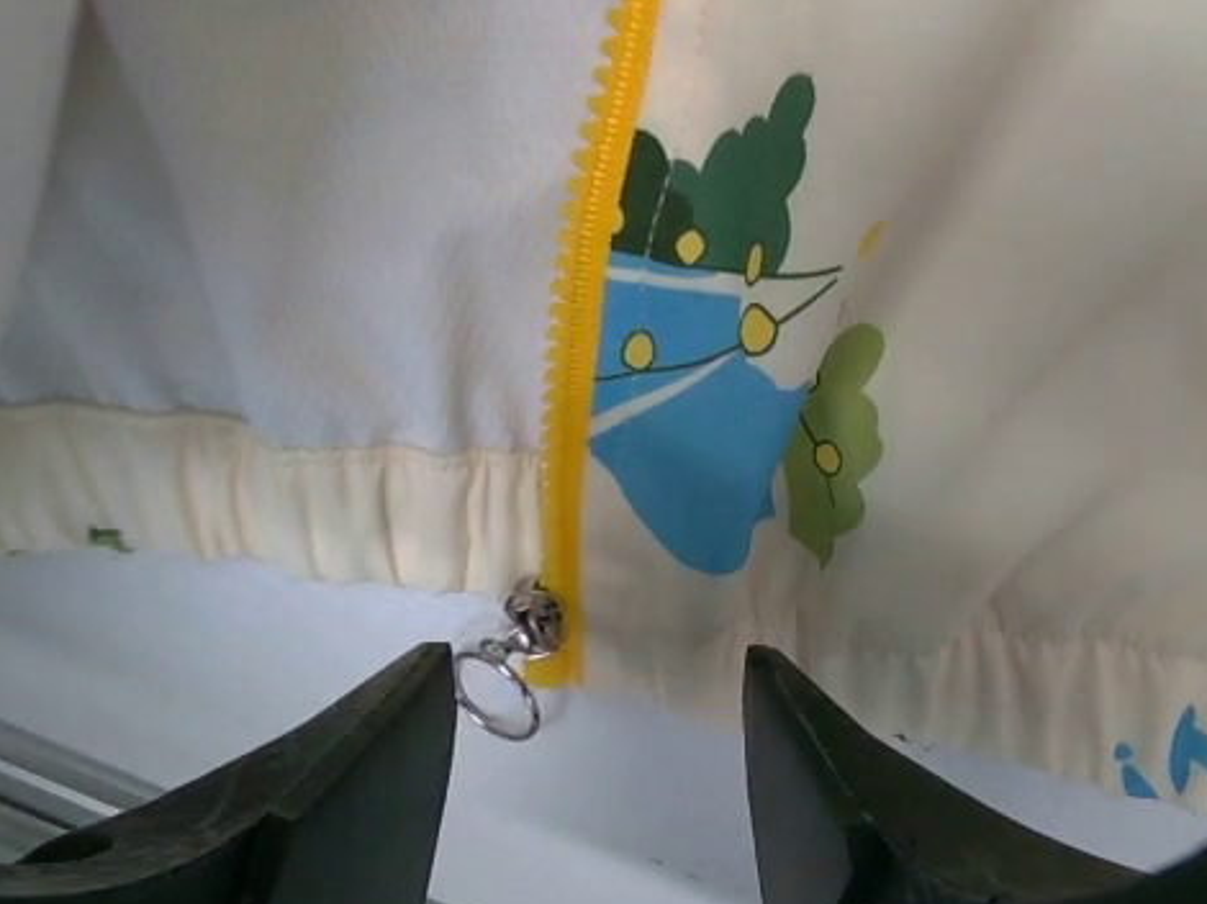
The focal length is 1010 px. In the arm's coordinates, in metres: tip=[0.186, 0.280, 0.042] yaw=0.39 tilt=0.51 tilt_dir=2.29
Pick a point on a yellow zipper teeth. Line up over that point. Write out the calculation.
Yellow zipper teeth: at (620, 80)
Spot straight below the gripper: (624, 604)
Gap right in the picture ≈ 0.003 m
Gap up in the picture ≈ 0.080 m
Picture right, in the arm's axes = (cos(yaw), sin(yaw)) = (cos(0.39), sin(0.39)) = (0.925, 0.380)
Picture up, in the arm's axes = (-sin(yaw), cos(yaw)) = (-0.380, 0.925)
Move = gap right × picture right + gap up × picture up = 0.003 × (0.925, 0.380) + 0.080 × (-0.380, 0.925) = (-0.028, 0.075) m
Target = tip + move = (0.186, 0.280) + (-0.028, 0.075) = (0.158, 0.355) m
Distance to move = √((-0.028)² + 0.075²) = 0.080 m
Lined up before moving (within 0.02 m)? 0.080 ≥ 0.02, so no
